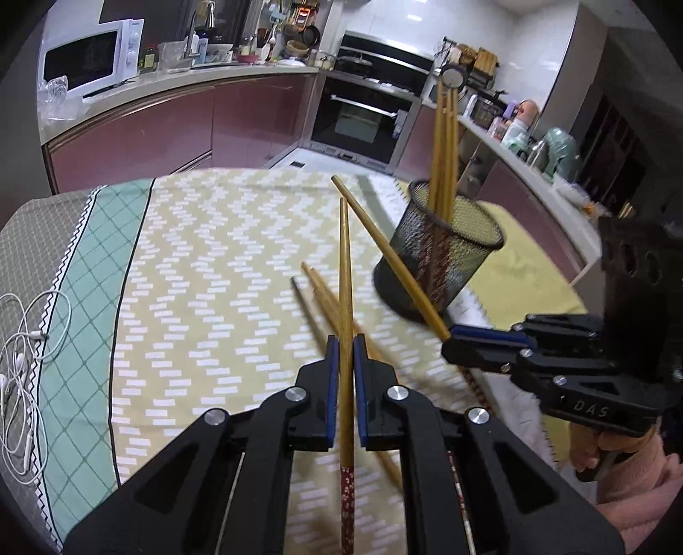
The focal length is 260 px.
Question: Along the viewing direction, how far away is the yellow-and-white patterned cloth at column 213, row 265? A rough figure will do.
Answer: ~8 inches

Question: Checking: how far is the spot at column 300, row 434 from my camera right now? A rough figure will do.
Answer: ~3 inches

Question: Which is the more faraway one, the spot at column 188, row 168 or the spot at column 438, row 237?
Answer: The spot at column 188, row 168

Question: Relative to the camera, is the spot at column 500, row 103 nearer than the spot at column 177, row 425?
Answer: Nope

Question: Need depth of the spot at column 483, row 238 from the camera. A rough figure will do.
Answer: ~8 inches

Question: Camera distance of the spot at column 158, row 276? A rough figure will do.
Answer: ~7 inches

